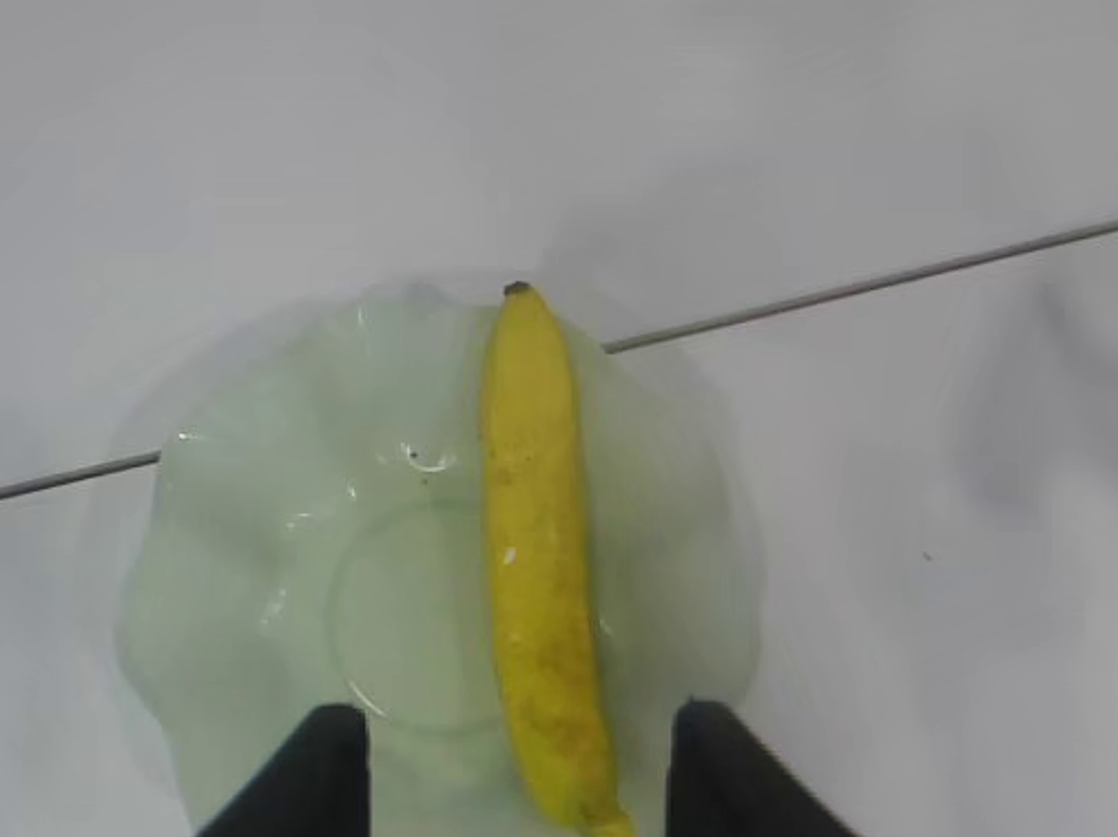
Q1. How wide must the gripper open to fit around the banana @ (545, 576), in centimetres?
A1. 3.8 cm

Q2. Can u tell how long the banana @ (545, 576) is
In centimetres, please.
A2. 19.1 cm

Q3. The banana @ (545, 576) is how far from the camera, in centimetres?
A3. 38.8 cm

